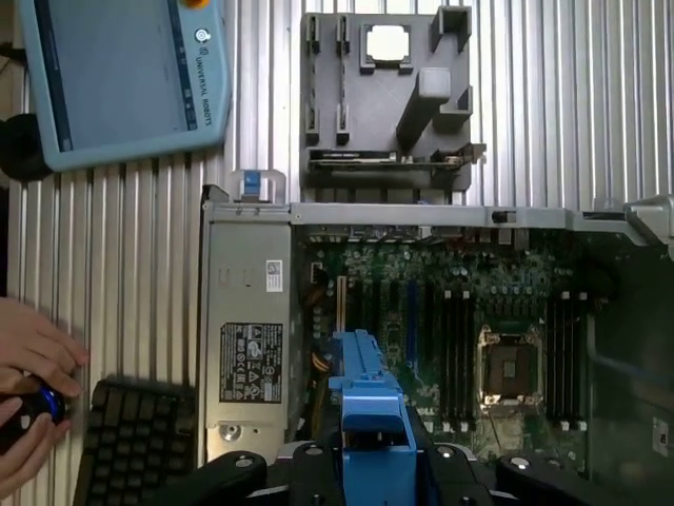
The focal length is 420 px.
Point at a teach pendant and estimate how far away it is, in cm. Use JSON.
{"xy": [116, 75], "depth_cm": 47.8}
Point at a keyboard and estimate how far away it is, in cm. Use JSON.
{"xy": [137, 432], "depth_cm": 46.1}
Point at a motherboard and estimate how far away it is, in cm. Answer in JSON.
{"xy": [452, 327], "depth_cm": 48.0}
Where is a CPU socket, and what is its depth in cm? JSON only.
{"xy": [508, 366], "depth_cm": 47.9}
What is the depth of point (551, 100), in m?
0.509
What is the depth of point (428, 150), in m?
0.496
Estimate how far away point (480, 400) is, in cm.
47.7
